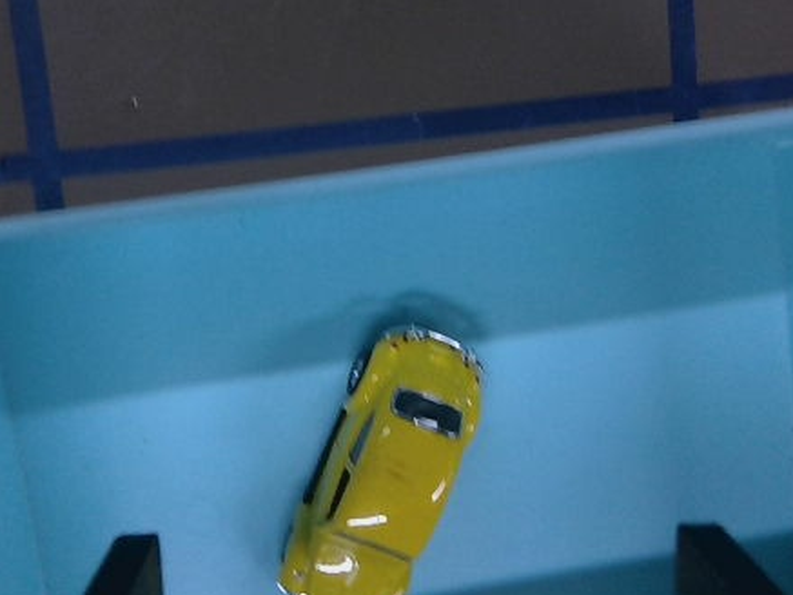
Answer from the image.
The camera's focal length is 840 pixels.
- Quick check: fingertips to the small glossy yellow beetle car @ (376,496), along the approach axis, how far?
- Around 136 millimeters forward.
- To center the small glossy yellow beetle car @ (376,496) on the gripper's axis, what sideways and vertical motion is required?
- It's 3 millimeters left and 48 millimeters down.
